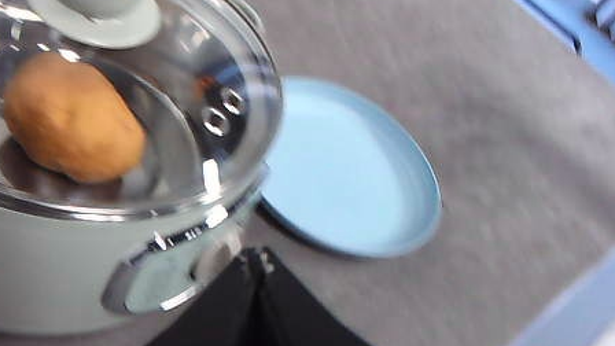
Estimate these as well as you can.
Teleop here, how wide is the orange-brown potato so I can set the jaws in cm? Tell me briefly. Close to 6 cm.
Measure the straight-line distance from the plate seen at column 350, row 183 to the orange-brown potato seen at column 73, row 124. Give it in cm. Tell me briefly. Looks like 28 cm.
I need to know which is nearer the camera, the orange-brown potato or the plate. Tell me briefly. The orange-brown potato is closest.
